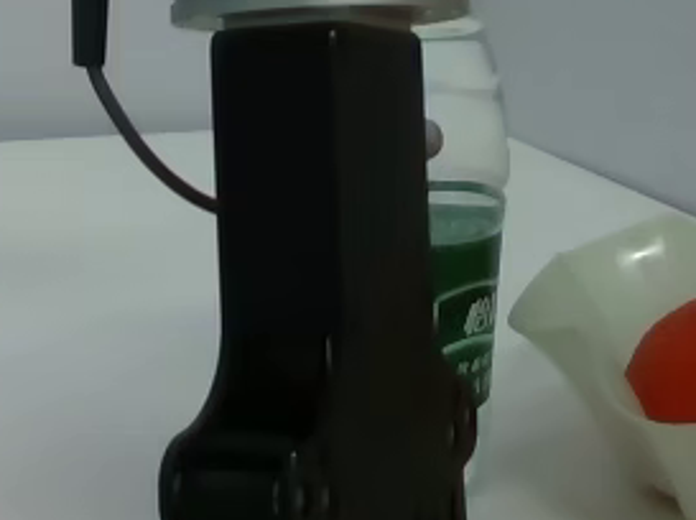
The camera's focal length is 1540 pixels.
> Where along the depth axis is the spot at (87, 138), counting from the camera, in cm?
~87.7 centimeters
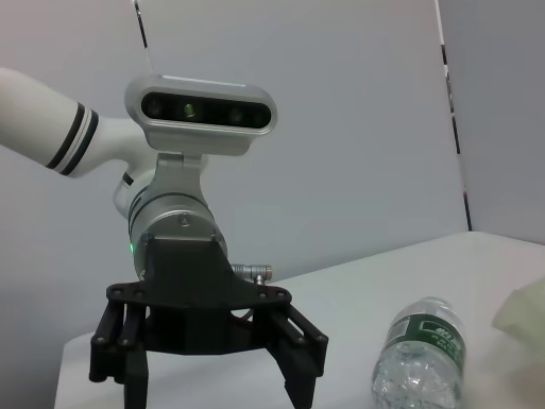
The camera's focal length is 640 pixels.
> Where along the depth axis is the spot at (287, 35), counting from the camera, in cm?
~87.8 centimeters
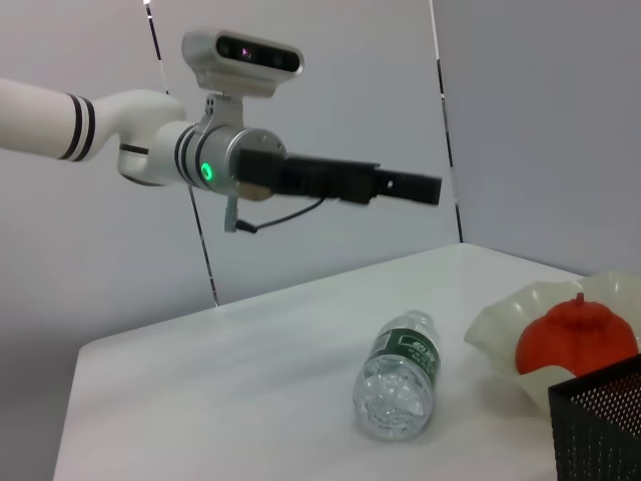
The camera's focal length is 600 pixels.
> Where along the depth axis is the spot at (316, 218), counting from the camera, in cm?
~92.9 centimeters
